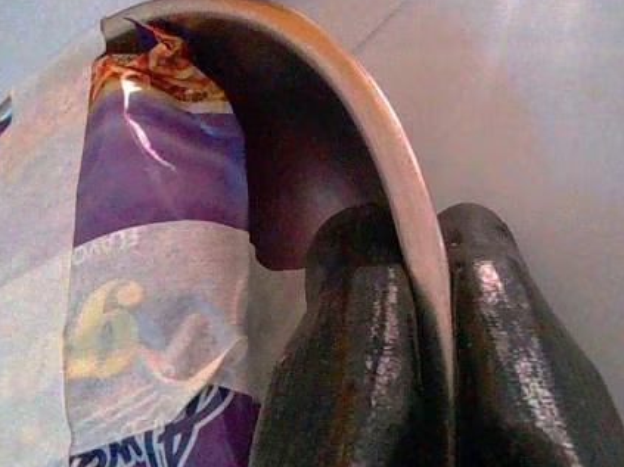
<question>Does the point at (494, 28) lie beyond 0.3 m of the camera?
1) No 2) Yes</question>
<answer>1</answer>
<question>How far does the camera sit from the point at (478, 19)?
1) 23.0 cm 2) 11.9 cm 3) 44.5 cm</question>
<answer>2</answer>
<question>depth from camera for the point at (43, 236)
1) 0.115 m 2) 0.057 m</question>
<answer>1</answer>
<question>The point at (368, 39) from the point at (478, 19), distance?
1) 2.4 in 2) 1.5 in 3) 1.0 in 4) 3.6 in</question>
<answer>3</answer>
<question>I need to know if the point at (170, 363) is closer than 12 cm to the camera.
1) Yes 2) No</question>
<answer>1</answer>
